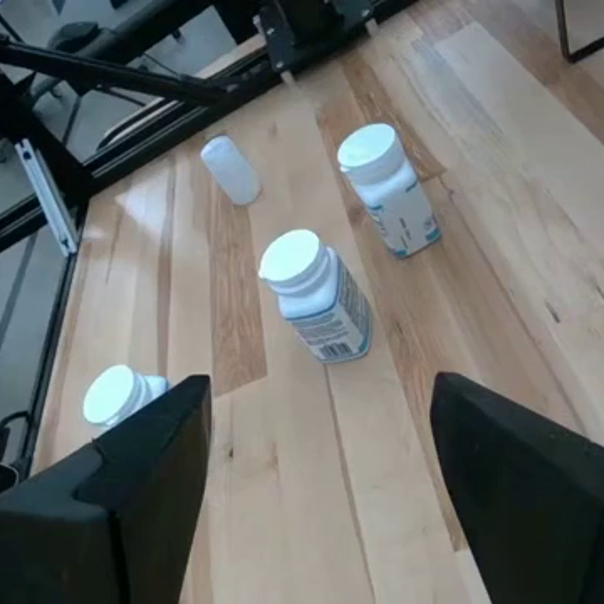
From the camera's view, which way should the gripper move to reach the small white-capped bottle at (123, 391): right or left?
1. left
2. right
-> 1. left
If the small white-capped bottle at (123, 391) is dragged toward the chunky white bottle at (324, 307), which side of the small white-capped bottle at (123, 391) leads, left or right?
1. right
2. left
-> 1. right
